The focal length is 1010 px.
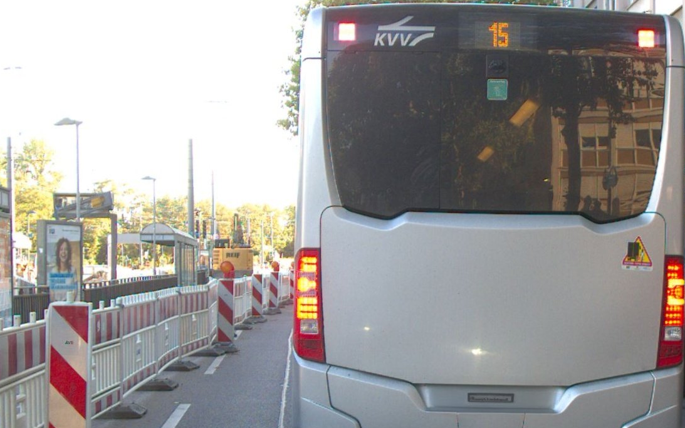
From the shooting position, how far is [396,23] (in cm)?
636

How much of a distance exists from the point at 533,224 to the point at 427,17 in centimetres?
140

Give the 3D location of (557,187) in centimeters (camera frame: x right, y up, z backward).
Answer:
(134, 16, -624)

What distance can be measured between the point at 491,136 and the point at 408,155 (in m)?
0.52

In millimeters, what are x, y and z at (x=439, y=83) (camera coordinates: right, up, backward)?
(600, 769, -6285)

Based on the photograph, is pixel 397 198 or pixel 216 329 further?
pixel 216 329

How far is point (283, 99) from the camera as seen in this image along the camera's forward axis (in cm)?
4383

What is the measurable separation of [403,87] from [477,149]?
589 millimetres

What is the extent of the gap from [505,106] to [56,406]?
3.57 meters

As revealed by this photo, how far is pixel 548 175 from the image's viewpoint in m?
6.26

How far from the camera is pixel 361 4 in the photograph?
6.39 m

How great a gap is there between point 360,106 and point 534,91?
109 centimetres

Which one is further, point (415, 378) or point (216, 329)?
point (216, 329)

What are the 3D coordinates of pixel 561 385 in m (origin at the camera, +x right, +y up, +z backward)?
(1.37, -1.02, -6.21)

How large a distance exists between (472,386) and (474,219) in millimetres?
991

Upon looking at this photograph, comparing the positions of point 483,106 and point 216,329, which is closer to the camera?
point 483,106

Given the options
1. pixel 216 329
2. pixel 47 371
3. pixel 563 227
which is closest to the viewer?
pixel 563 227

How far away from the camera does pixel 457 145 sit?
20.5 ft

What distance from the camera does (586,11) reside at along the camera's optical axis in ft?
20.5

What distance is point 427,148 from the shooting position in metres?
6.28

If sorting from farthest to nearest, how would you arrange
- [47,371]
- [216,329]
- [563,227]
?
[216,329], [47,371], [563,227]

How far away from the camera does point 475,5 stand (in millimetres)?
6355

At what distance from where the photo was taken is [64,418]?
22.9 ft
